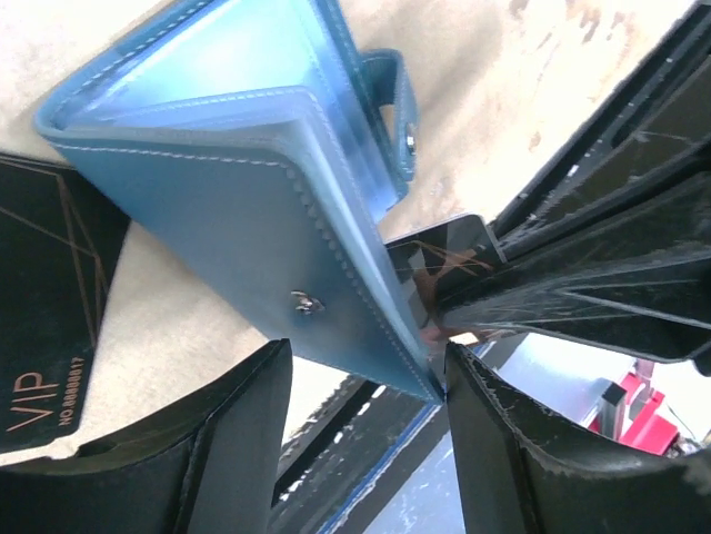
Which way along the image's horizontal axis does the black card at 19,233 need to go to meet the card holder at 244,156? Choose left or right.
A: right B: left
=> A
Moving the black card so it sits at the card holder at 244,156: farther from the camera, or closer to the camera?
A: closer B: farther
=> A
